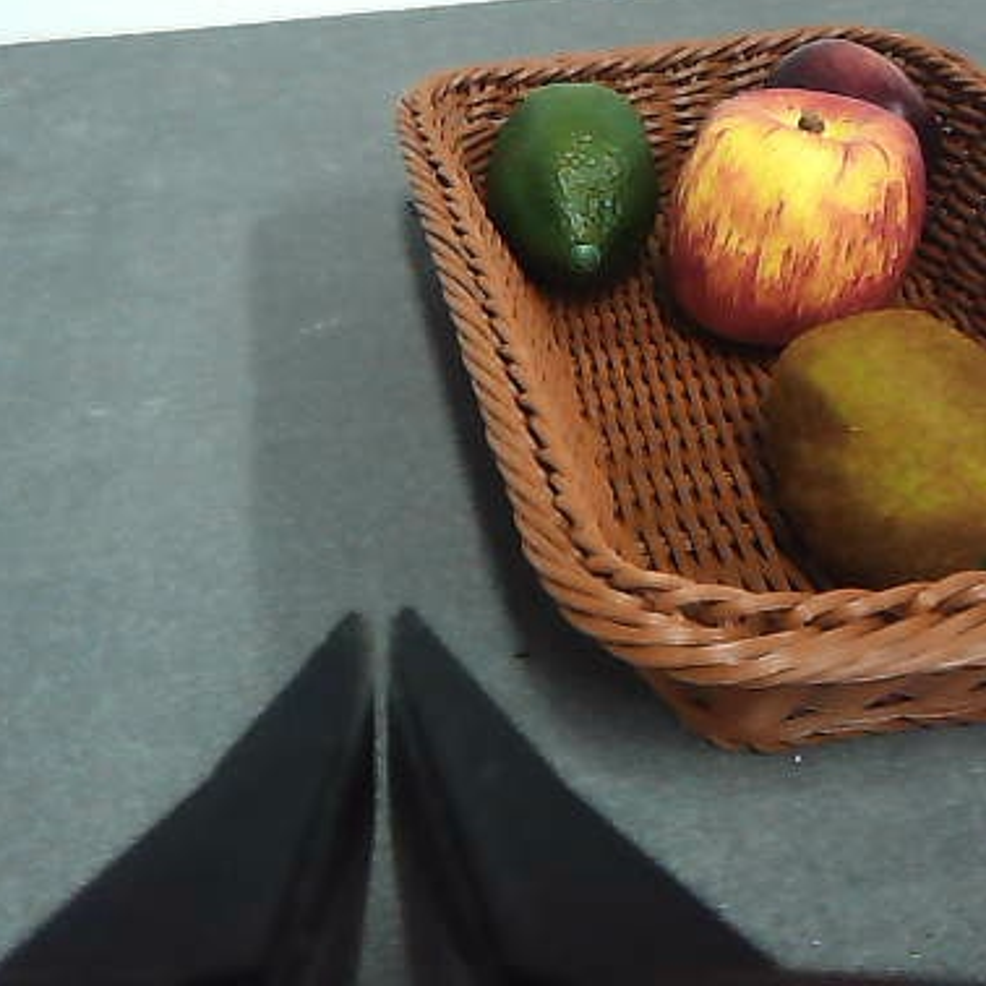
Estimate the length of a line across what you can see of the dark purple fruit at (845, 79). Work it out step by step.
Real span ≈ 4.9 cm
Endpoints: (791, 54), (928, 118)
Span in pixels = √((928 - 791)² + (118 - 54)²) = 151 px
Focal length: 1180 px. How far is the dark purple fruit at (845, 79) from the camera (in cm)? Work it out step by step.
Distance = focal length · real span / span in pixels = 1180 · 4.9 / 151 = 38.3 cm
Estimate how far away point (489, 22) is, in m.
0.683
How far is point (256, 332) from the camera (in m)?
0.407
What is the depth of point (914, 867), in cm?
22.6
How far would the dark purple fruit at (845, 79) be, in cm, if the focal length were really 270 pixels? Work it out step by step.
Distance = focal length · real span / span in pixels = 270 · 4.9 / 151 = 8.8 cm
